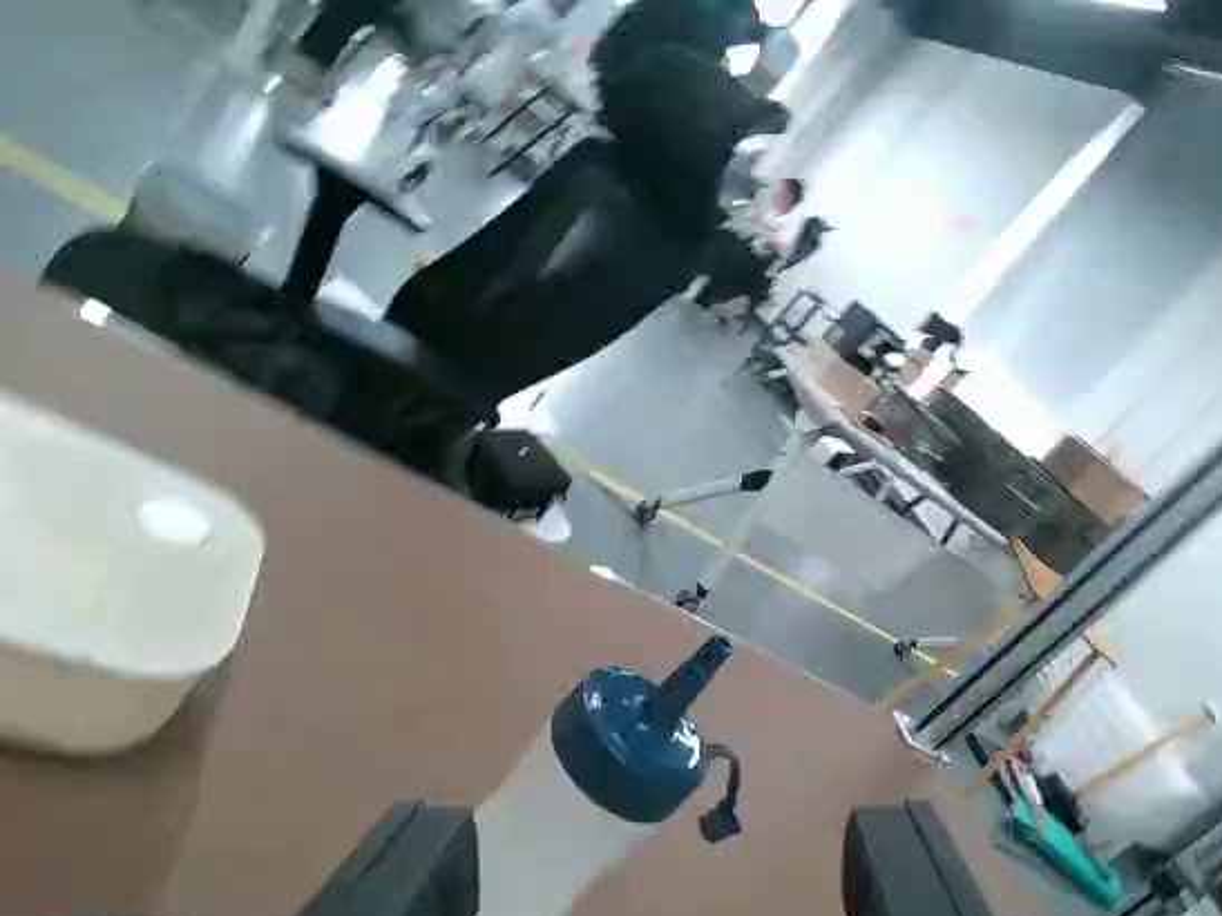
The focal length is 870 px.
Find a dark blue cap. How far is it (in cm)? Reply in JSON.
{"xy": [628, 742], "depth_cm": 27.8}
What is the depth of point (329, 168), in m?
1.306
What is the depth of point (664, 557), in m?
2.797
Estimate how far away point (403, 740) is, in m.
0.435
